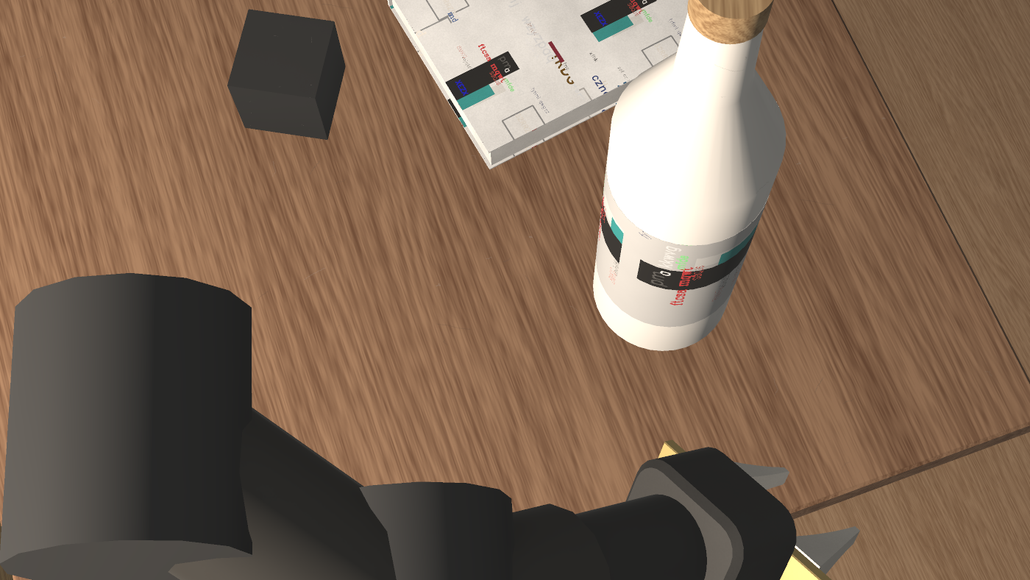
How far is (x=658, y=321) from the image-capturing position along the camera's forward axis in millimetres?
710

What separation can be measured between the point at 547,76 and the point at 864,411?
10.22 inches

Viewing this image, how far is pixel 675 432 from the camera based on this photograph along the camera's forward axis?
0.738 metres

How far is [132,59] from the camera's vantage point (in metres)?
0.824

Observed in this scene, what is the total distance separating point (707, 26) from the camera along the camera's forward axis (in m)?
0.491

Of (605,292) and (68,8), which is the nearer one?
(605,292)

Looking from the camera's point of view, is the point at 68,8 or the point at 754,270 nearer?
the point at 754,270

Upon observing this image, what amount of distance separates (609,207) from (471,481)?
0.592 feet

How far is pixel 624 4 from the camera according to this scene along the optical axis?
2.650 feet

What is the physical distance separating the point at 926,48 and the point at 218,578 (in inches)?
63.61

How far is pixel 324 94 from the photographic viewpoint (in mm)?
778

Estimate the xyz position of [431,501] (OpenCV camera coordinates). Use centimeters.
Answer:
(-2.8, 7.0, 45.5)

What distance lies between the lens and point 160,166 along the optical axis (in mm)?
798

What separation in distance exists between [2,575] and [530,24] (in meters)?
0.724

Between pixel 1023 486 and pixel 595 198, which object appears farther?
pixel 1023 486

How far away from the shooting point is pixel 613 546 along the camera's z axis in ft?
1.687

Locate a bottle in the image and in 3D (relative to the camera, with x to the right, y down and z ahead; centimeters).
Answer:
(687,179), at (7.2, -4.6, 56.8)

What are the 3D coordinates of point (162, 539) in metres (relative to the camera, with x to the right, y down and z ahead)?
(-0.101, 0.072, 0.394)
